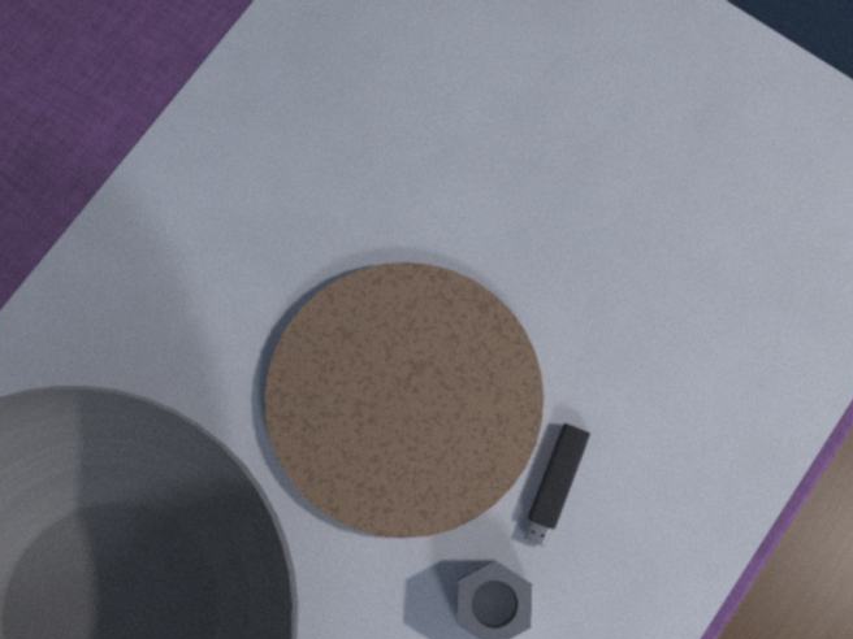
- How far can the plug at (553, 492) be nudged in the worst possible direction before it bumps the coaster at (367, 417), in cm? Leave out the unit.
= 0.7
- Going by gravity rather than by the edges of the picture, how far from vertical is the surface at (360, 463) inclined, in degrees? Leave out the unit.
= 90
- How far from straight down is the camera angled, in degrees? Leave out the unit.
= 13
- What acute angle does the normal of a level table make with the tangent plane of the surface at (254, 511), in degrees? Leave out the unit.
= 33
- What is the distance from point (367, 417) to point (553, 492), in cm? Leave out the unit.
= 7.3
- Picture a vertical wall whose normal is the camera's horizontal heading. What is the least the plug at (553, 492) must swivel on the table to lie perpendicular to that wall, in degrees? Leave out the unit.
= 24
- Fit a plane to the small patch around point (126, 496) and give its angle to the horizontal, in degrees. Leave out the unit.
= 34
